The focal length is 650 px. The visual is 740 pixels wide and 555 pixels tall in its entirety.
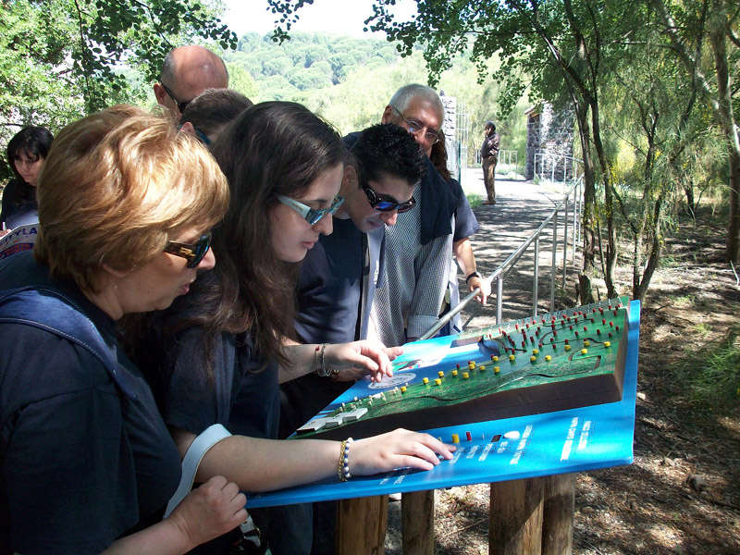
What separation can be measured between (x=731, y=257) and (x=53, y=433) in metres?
11.0

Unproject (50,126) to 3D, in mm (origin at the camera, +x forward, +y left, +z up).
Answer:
(16125, 7907, 3742)

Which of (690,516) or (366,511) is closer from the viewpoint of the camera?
(366,511)

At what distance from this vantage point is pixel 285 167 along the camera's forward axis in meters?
1.80

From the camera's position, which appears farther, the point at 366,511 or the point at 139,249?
the point at 366,511

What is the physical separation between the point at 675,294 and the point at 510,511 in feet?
24.5

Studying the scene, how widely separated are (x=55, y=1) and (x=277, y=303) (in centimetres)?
1622

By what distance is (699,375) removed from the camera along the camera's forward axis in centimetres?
552

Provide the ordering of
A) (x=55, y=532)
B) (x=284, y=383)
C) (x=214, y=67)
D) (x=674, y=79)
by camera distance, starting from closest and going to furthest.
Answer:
(x=55, y=532), (x=284, y=383), (x=214, y=67), (x=674, y=79)

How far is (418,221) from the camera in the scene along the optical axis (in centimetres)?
330

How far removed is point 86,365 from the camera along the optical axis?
3.75 ft

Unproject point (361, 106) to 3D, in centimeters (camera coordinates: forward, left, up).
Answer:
(7669, 103, 2008)

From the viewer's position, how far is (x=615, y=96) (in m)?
7.18

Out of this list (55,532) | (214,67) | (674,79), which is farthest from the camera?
(674,79)

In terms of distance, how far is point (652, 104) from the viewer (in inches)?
257

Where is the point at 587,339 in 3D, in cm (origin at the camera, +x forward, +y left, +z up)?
(225, -75, -21)

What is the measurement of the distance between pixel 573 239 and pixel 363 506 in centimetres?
789

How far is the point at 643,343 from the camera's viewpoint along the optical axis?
6.95 meters

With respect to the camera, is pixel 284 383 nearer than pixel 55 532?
No

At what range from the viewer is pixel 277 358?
67.4 inches

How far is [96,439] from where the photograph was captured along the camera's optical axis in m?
1.13

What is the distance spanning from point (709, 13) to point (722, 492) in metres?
4.96

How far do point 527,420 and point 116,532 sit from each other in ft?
3.49
